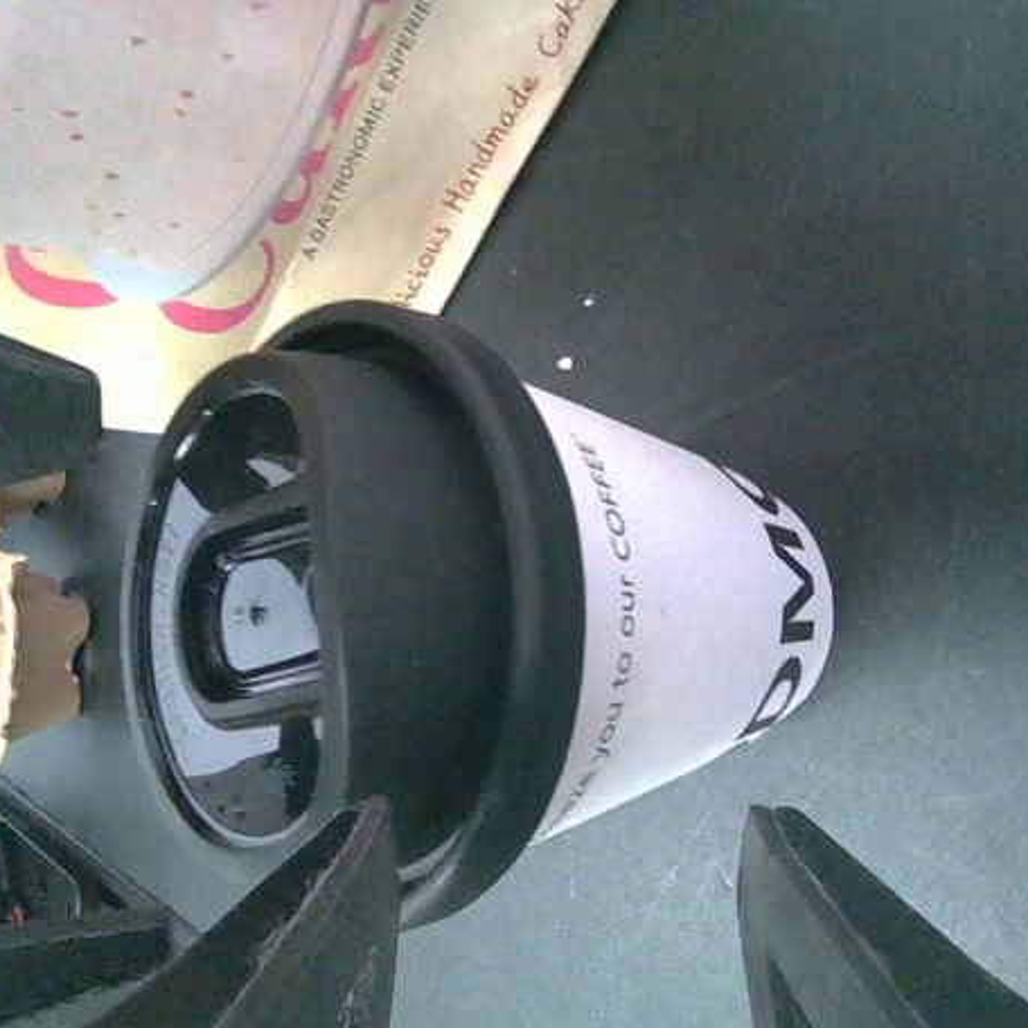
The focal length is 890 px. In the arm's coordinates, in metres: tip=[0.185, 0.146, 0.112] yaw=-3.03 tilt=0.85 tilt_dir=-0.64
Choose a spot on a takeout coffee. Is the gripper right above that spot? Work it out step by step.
Takeout coffee: pixel (666, 609)
Where the gripper would land: (909, 742)
Error right in the image ~ -0.007 m
Error up in the image ~ 0.027 m
Image right, in the arm's axes = (cos(yaw), sin(yaw)) = (cos(-3.03), sin(-3.03)) = (-0.994, -0.111)
Image up, in the arm's axes = (-sin(yaw), cos(yaw)) = (0.111, -0.994)
Move = error right * image right + error up * image up = -0.007 * (-0.994, -0.111) + 0.027 * (0.111, -0.994) = (0.010, -0.026) m
Goal = tip + move = (0.185, 0.146) + (0.010, -0.026) = (0.195, 0.120) m
Distance to move = sqrt(0.010**2 + (-0.026)**2) = 0.028 m
Lined up (within 0.02 m)? 0.028 >= 0.02, so no
